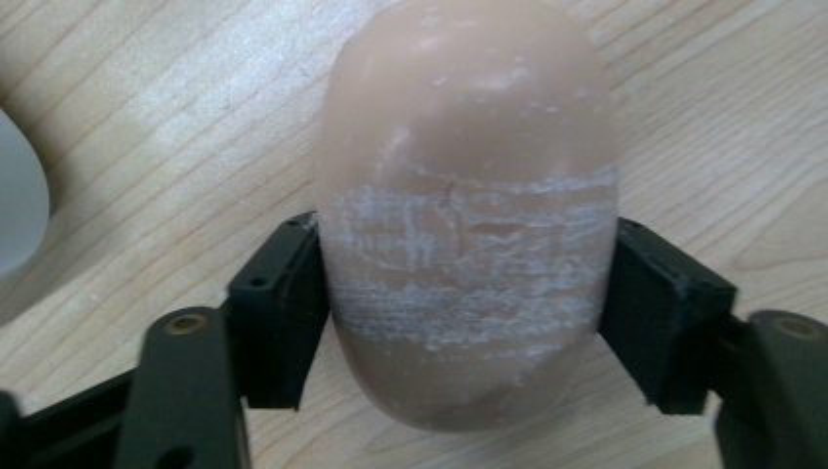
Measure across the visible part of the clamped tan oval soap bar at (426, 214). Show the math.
Physical span ≈ 5.4 cm
Opposite edges: (319, 214), (614, 214)
Span in pixels = 614 − 319 = 295 px
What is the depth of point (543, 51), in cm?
6.8
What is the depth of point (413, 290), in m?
0.07
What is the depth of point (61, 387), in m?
0.12
